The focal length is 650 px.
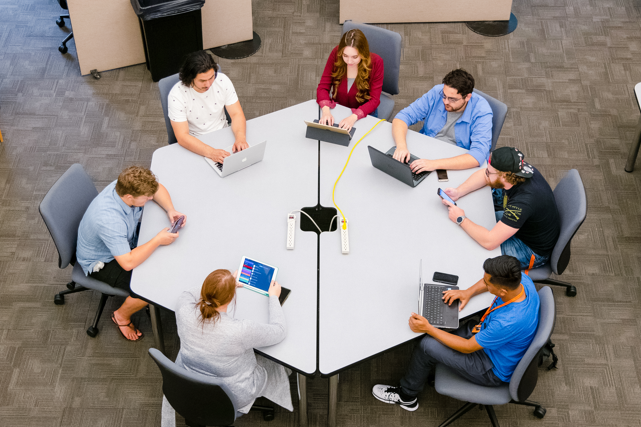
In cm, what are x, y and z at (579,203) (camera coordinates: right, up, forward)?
(136, 5, 342)

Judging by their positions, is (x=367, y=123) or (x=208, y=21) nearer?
(x=367, y=123)

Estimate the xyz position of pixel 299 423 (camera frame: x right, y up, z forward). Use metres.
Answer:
(-0.11, -1.14, 3.50)

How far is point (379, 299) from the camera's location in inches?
126

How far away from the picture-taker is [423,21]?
6.18 metres

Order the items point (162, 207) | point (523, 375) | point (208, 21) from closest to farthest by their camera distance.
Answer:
point (523, 375) → point (162, 207) → point (208, 21)

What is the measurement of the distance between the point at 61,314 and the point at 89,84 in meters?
2.33

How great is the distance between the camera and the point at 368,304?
10.4 feet

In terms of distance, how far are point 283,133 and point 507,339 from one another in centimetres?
187

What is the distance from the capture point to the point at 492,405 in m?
3.41

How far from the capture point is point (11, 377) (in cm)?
367

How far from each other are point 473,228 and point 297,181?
3.38ft

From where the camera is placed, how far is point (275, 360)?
9.72 ft

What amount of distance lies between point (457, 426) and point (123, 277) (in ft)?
6.65

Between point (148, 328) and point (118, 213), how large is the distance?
0.93 meters

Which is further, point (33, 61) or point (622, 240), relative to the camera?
point (33, 61)

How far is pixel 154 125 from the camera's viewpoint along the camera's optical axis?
17.0 feet

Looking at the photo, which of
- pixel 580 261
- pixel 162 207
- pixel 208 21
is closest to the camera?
pixel 162 207

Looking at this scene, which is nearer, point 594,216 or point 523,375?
point 523,375

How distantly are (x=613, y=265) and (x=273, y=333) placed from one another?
102 inches

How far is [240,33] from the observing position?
232 inches

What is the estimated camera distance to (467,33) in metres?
6.10

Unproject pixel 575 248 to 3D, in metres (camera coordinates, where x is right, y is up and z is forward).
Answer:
(1.73, -0.24, 4.42)
